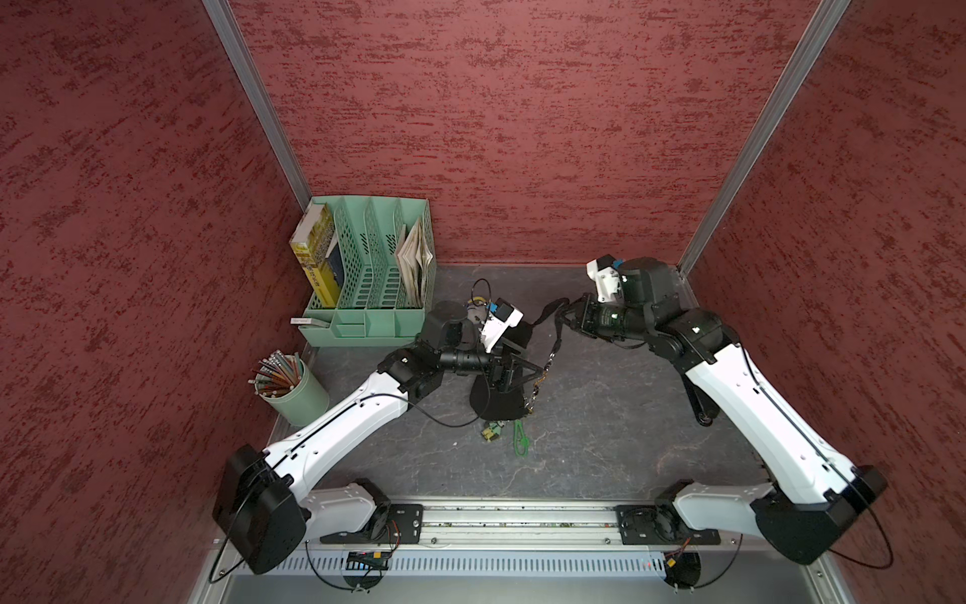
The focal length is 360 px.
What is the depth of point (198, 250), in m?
0.689
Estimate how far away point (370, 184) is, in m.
1.031
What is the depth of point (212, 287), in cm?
72.5
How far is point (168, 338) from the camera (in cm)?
62.6
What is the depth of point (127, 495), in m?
0.558
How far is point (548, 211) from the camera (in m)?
1.103
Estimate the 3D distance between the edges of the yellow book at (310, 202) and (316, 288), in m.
0.234
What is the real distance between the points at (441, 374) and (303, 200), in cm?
75.4
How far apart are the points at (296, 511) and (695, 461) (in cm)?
82.8
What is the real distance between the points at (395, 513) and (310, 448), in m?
0.423
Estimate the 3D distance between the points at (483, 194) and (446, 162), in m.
0.140
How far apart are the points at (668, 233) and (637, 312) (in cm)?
74.5
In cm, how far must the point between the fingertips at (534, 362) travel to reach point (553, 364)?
5.9
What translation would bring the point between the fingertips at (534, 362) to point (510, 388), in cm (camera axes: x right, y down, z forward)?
-4.8, 3.3, -6.5
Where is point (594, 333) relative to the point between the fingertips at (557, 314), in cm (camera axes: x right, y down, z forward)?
4.9, 2.8, -8.6
